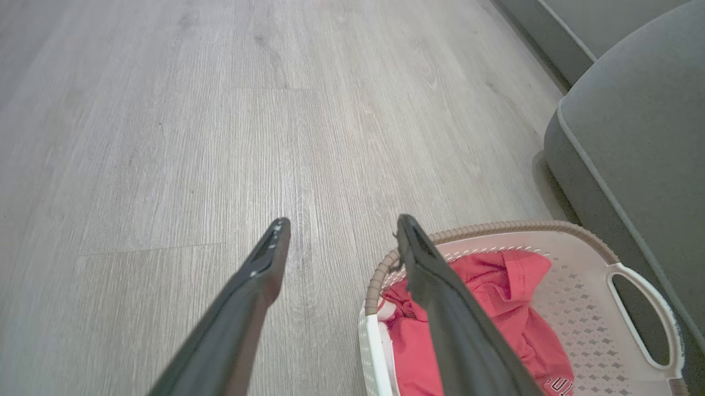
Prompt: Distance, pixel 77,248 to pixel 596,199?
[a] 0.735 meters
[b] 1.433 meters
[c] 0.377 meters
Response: a

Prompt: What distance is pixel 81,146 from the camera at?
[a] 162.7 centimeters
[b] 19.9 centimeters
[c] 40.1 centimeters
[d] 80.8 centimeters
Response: c

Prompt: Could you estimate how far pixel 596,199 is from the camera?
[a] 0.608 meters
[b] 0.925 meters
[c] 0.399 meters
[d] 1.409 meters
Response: c

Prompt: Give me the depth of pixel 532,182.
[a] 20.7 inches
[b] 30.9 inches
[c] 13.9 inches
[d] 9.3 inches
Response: a

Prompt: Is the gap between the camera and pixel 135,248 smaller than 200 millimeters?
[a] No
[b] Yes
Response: a

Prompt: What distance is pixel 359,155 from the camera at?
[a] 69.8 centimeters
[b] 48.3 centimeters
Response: b

